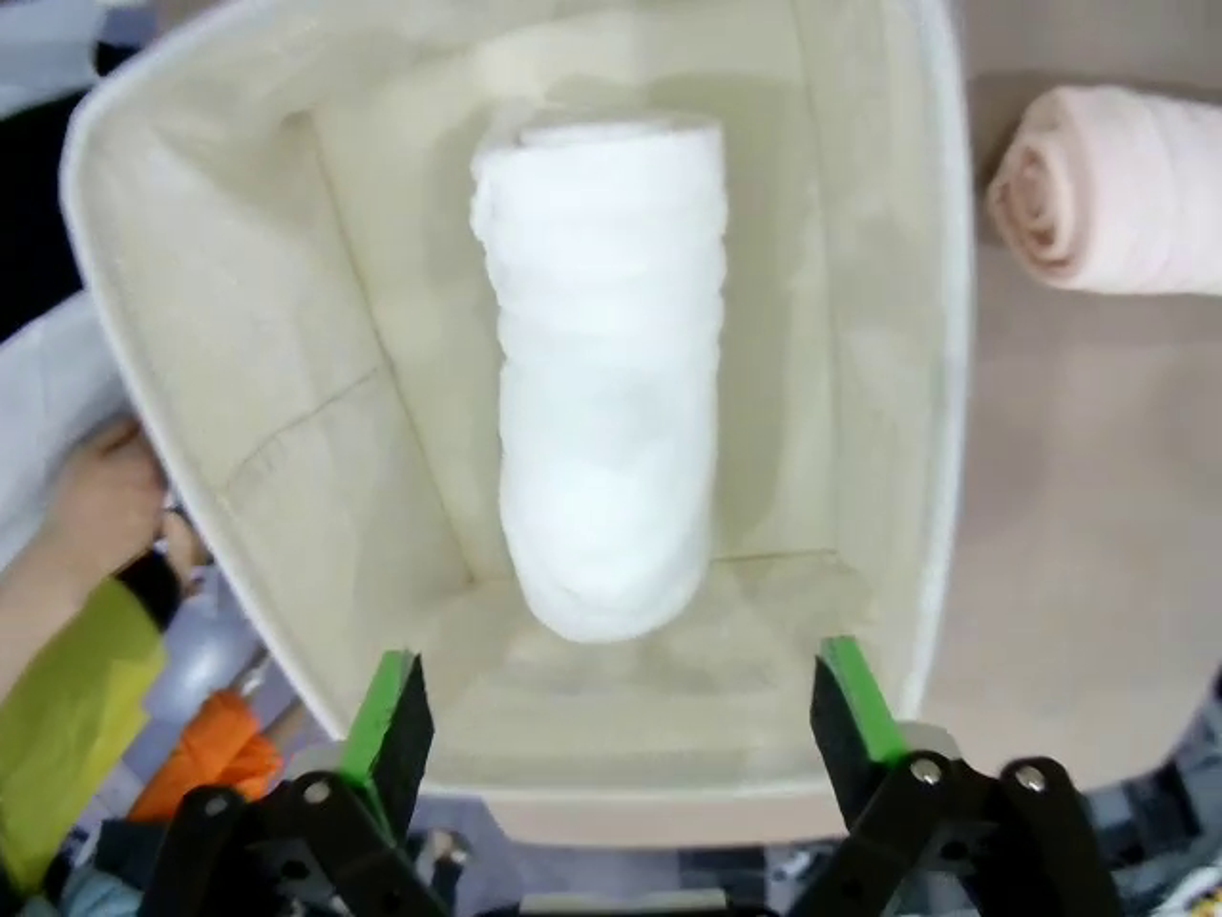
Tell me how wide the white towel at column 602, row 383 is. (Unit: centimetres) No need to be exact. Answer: About 7 cm.
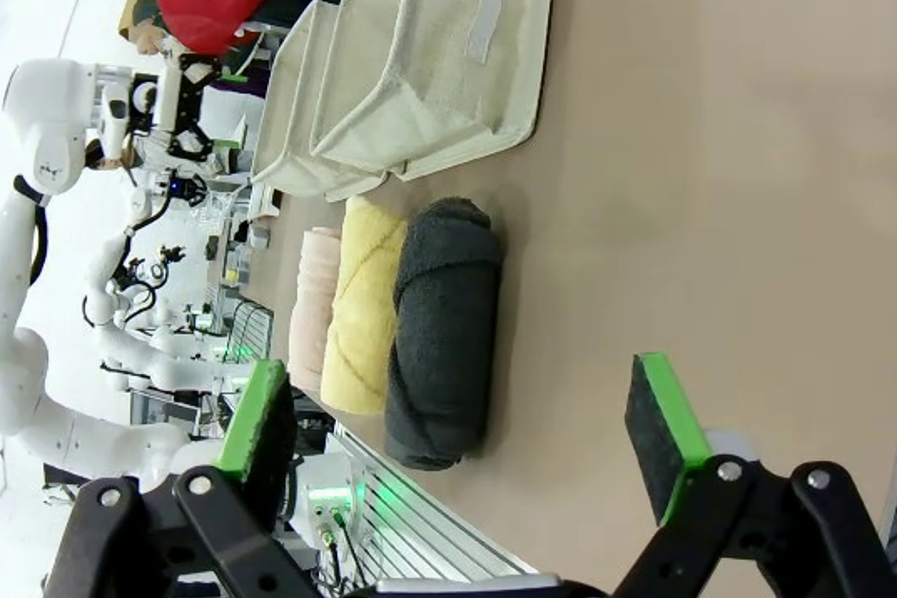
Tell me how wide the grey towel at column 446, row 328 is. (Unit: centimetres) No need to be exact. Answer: About 8 cm.
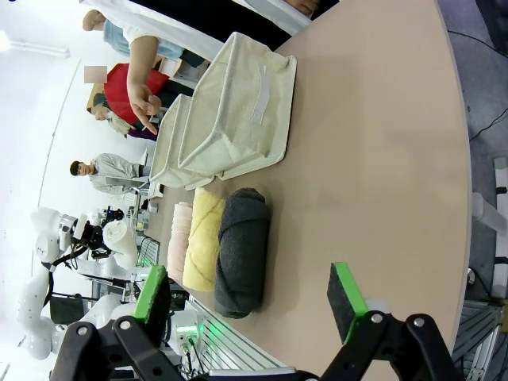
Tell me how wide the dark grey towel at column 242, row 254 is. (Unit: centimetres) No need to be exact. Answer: About 8 cm.
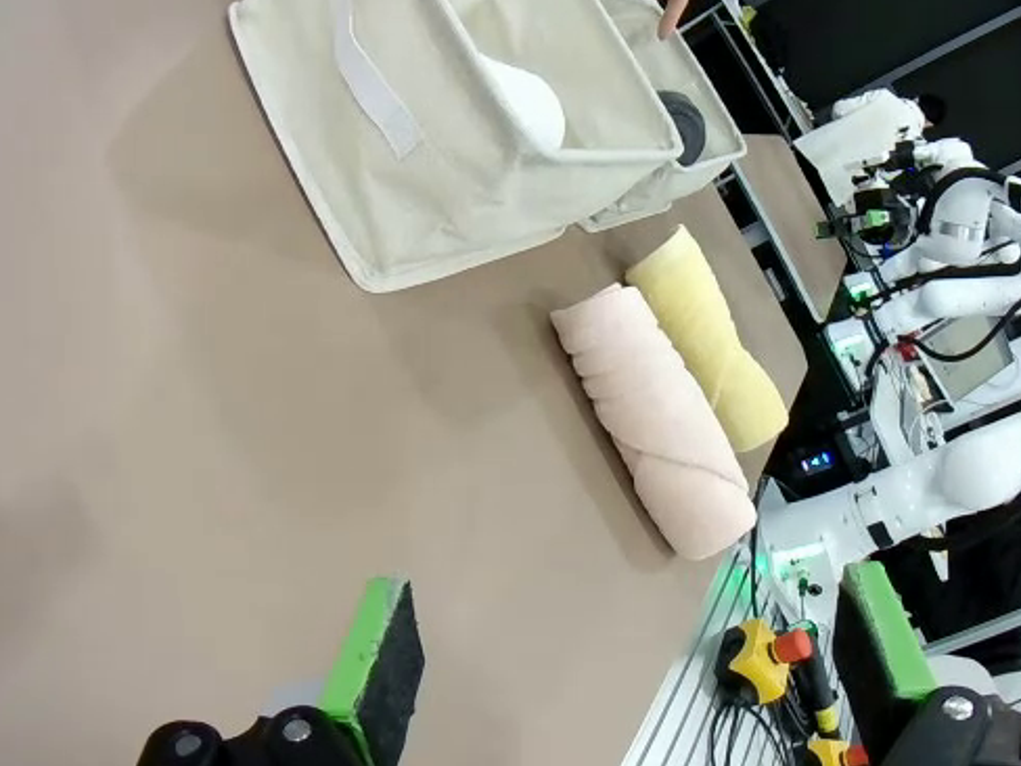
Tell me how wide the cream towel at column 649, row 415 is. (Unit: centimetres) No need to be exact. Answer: About 7 cm.
